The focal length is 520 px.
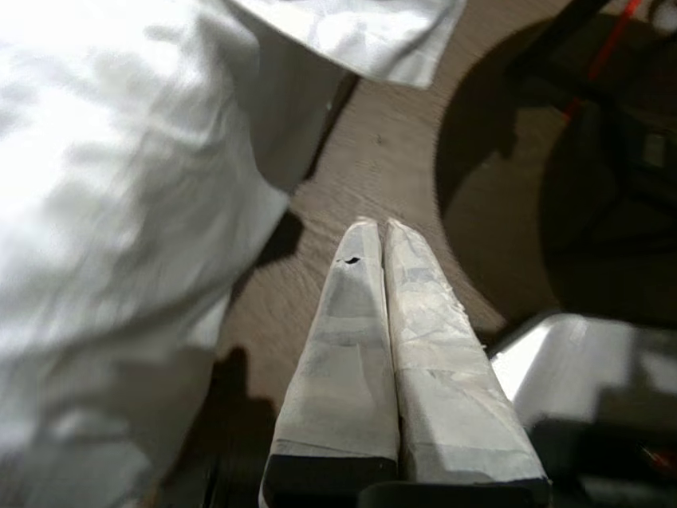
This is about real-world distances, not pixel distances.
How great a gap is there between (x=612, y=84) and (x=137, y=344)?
2.532 ft

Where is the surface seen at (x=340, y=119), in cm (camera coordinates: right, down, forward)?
(0.3, -19.8, 76.6)

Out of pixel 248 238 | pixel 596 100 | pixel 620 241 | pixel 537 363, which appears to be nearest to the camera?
pixel 248 238

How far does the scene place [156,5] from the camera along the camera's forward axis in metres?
0.159

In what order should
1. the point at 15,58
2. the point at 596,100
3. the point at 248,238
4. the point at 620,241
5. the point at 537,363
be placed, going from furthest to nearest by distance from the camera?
the point at 596,100, the point at 620,241, the point at 537,363, the point at 248,238, the point at 15,58

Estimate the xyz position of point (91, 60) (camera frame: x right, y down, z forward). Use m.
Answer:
(-0.073, -0.057, 0.152)

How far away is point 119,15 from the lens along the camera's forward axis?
0.155m

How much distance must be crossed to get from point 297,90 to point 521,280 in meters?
0.585

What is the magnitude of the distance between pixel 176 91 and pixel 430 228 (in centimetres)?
63.0

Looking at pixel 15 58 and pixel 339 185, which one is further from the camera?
pixel 339 185

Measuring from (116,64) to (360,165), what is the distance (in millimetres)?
621

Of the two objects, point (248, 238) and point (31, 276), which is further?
point (248, 238)

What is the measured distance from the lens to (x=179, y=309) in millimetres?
243

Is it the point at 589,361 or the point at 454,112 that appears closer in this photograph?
the point at 589,361

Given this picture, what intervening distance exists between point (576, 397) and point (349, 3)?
0.436 meters

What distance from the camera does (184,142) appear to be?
17.9cm

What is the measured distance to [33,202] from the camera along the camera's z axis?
0.488 feet

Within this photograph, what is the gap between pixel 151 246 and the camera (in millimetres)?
194

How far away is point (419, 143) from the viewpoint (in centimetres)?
76.4

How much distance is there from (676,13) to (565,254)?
36.6 cm

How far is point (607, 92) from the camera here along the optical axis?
2.422ft

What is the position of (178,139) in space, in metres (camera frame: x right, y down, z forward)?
(-0.054, -0.039, 0.176)

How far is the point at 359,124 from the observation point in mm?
762
